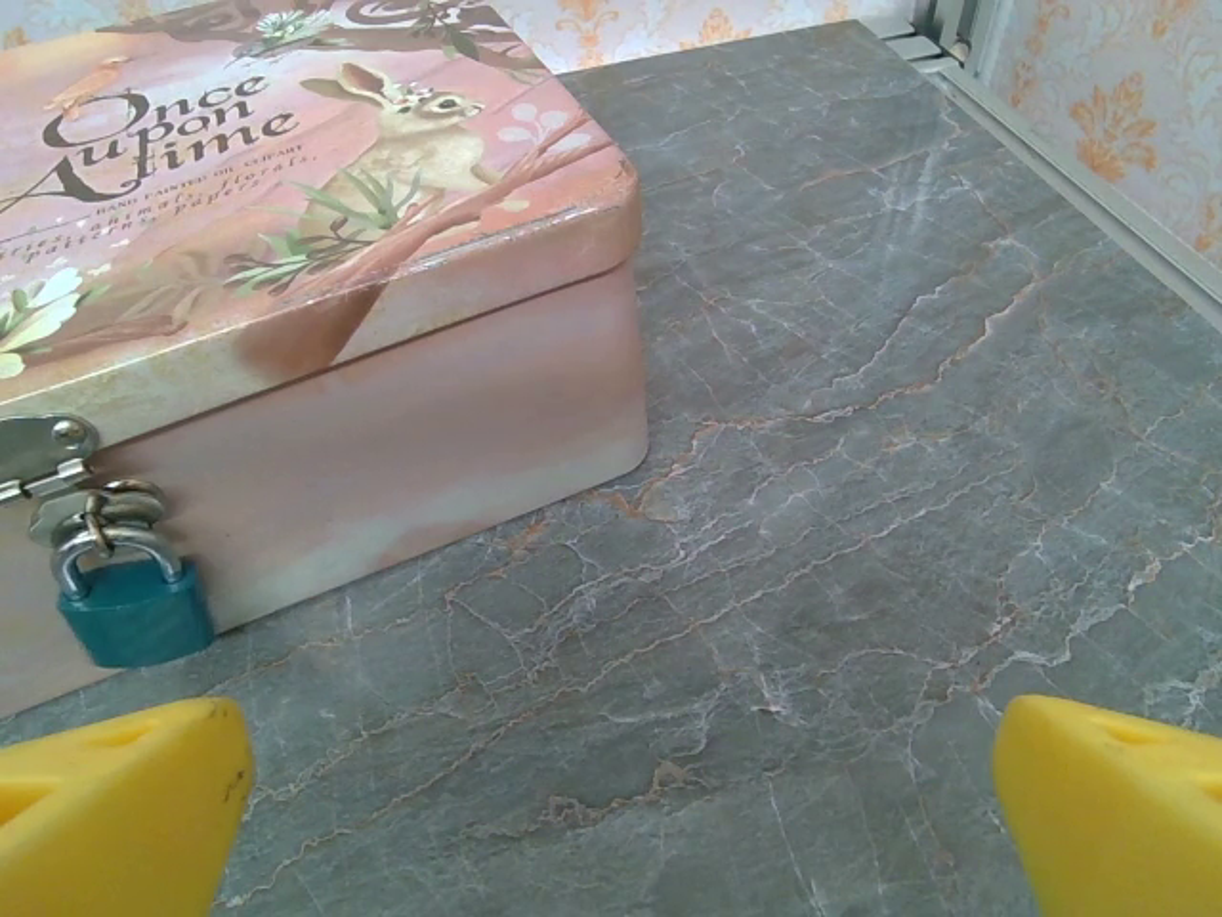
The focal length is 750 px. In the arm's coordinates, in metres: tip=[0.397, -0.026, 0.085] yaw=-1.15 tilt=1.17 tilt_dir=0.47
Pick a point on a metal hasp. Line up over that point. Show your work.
Metal hasp: at (44, 449)
Spot straight below the gripper: (659, 864)
Offset right in the picture ≈ -0.099 m
Offset up in the picture ≈ 0.050 m
Picture right, in the arm's axes = (cos(yaw), sin(yaw)) = (cos(-1.15), sin(-1.15)) = (0.408, -0.913)
Picture up, in the arm's axes = (-sin(yaw), cos(yaw)) = (0.913, 0.408)
Move = offset right × picture right + offset up × picture up = -0.099 × (0.408, -0.913) + 0.050 × (0.913, 0.408) = (0.005, 0.111) m
New position = tip + move = (0.397, -0.026) + (0.005, 0.111) = (0.402, 0.085) m
Length of the move = √(0.005² + 0.111²) = 0.111 m
Already lined up (within 0.02 m)? 0.111 ≥ 0.02, so no
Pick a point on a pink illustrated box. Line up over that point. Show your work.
Pink illustrated box: at (316, 249)
Spot straight below the gripper: (659, 864)
Offset right in the picture ≈ -0.056 m
Offset up in the picture ≈ 0.086 m
Picture right, in the arm's axes = (cos(yaw), sin(yaw)) = (cos(-1.15), sin(-1.15)) = (0.408, -0.913)
Picture up, in the arm's axes = (-sin(yaw), cos(yaw)) = (0.913, 0.408)
Move = offset right × picture right + offset up × picture up = -0.056 × (0.408, -0.913) + 0.086 × (0.913, 0.408) = (0.056, 0.086) m
New position = tip + move = (0.397, -0.026) + (0.056, 0.086) = (0.453, 0.060) m
Length of the move = √(0.056² + 0.086²) = 0.103 m
Already lined up (within 0.02 m)? 0.103 ≥ 0.02, so no
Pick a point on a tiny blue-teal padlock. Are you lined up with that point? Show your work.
Tiny blue-teal padlock: at (138, 612)
Spot straight below the gripper: (659, 864)
Offset right in the picture ≈ -0.102 m
Offset up in the picture ≈ 0.040 m
Picture right, in the arm's axes = (cos(yaw), sin(yaw)) = (cos(-1.15), sin(-1.15)) = (0.408, -0.913)
Picture up, in the arm's axes = (-sin(yaw), cos(yaw)) = (0.913, 0.408)
Move = offset right × picture right + offset up × picture up = -0.102 × (0.408, -0.913) + 0.040 × (0.913, 0.408) = (-0.005, 0.109) m
New position = tip + move = (0.397, -0.026) + (-0.005, 0.109) = (0.392, 0.083) m
Length of the move = √((-0.005)² + 0.109²) = 0.109 m
Lined up (within 0.02 m)? 0.109 ≥ 0.02, so no
